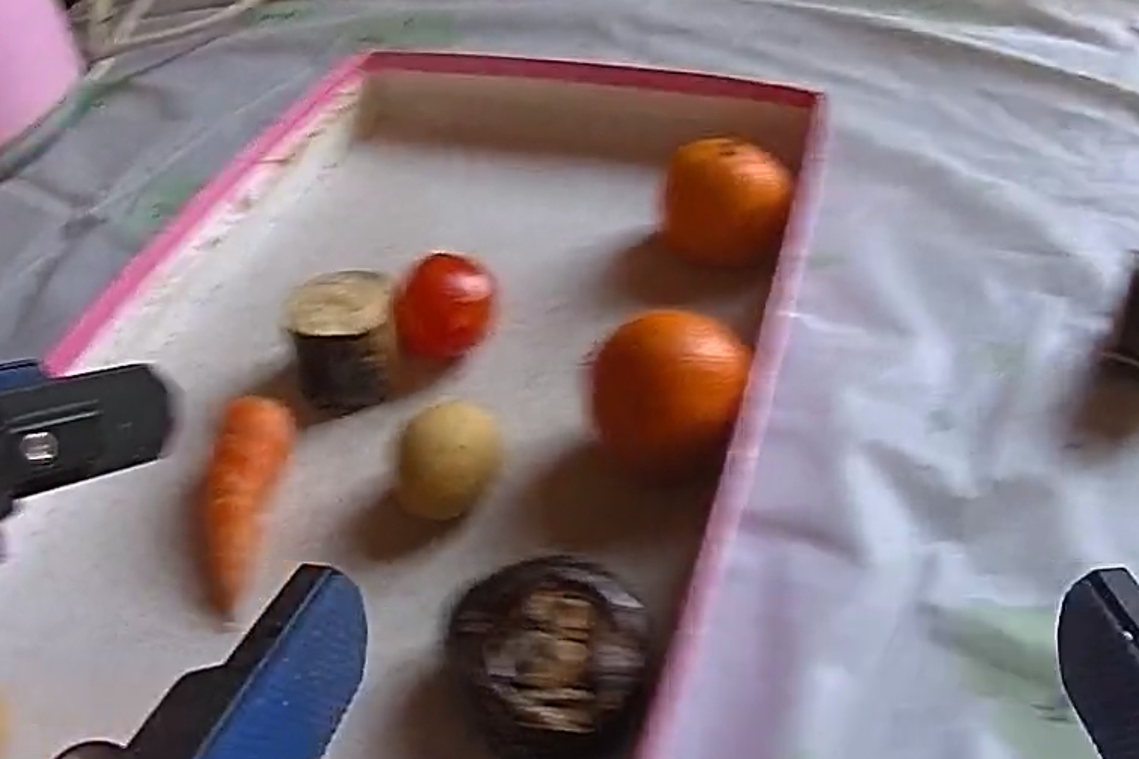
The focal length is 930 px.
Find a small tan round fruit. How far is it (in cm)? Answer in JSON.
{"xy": [454, 440], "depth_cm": 20.5}
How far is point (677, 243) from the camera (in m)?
0.282
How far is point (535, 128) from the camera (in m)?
0.343
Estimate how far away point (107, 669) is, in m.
0.173
